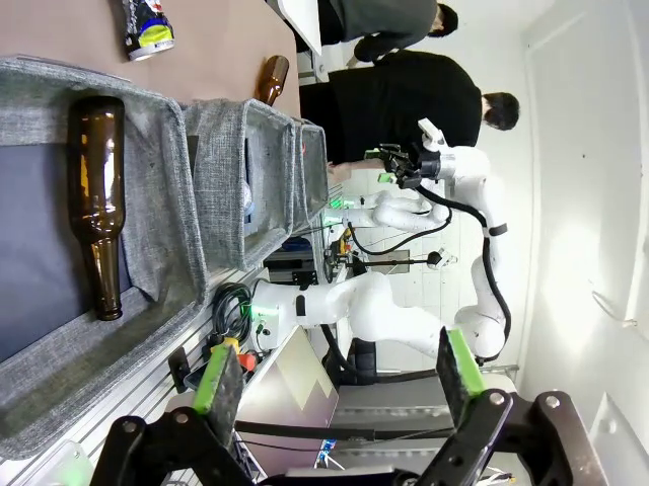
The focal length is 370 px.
which nearer point (572,220) or point (365,286) - point (365,286)
measured depth of point (474,400) - 9.5 cm
farther of point (18,226) and point (541,122) - point (541,122)
point (550,379) z-depth - 310.5 cm
